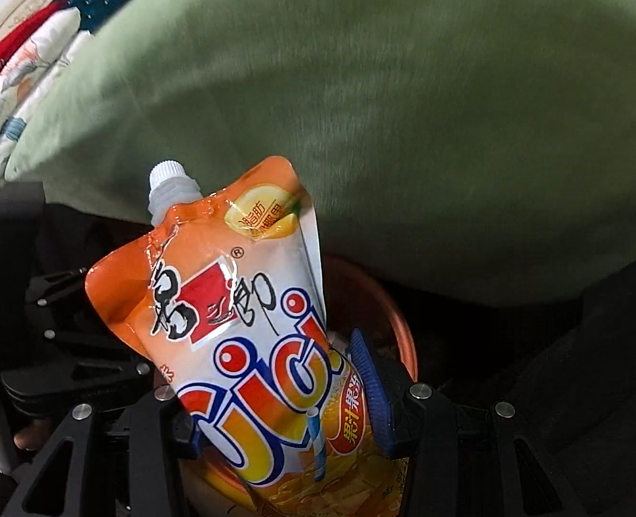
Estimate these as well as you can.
### Guess how far point [270, 434] is from the lens. I need it in inches. Leave out the unit.
2.5

### Give a pixel on the orange spouted juice pouch, and its distance along the optical axis in inches.
[244, 330], 2.7 inches

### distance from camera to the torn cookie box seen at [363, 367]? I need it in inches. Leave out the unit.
Torn cookie box not visible

### i need the depth for point [278, 200]
I need it in inches. Leave out the unit.
3.1

